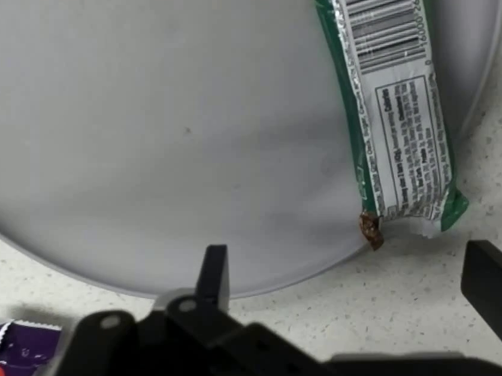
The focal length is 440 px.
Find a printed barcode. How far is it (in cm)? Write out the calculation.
Pixel: (386, 20)
Endpoints: (353, 36), (424, 27)
Span in the image = sqrt((424 - 353)^2 + (36 - 27)^2) = 72 px
Real span ≈ 2.6 cm
Distance from the camera = focal length * real span / span in the image = 440 * 2.6 / 72 = 15.9 cm
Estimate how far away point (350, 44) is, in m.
0.168
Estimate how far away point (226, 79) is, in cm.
19.8
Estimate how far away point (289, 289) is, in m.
0.252
